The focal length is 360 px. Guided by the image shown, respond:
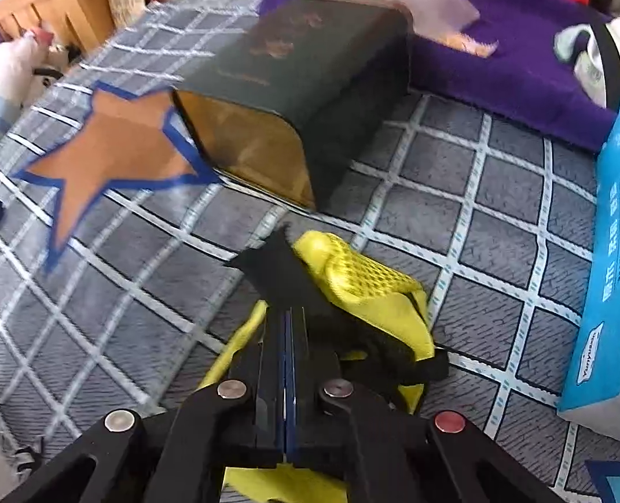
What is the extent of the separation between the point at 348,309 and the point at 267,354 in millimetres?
39

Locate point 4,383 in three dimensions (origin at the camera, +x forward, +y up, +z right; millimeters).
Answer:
(141, -83, -176)

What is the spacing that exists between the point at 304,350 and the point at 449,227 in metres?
0.10

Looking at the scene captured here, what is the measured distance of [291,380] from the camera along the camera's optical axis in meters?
0.09

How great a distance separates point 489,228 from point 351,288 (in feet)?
0.27

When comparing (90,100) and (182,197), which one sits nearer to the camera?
(182,197)

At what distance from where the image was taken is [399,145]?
18.8cm

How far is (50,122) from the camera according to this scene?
0.25 m

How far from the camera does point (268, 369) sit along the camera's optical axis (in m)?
0.09

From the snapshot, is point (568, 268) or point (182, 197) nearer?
point (568, 268)

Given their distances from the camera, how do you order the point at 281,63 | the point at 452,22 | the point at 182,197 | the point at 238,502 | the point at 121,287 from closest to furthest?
the point at 238,502 → the point at 281,63 → the point at 121,287 → the point at 182,197 → the point at 452,22

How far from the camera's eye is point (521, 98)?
0.553 ft

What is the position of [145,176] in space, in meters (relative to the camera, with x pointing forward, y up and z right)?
(0.201, 0.046, -0.102)

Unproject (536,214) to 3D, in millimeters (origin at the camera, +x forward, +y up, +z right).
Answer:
(158, 17, 118)

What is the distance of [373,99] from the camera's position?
167 mm

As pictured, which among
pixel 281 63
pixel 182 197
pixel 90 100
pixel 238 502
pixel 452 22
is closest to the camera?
pixel 238 502

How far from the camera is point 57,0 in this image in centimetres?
57.2

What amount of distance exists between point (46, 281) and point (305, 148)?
172mm

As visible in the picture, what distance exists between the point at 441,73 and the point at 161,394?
22.9 centimetres

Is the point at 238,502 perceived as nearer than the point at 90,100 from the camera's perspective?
Yes

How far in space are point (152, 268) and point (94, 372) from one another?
0.202 ft

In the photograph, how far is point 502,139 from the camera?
18.2 cm

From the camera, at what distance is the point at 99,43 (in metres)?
0.65
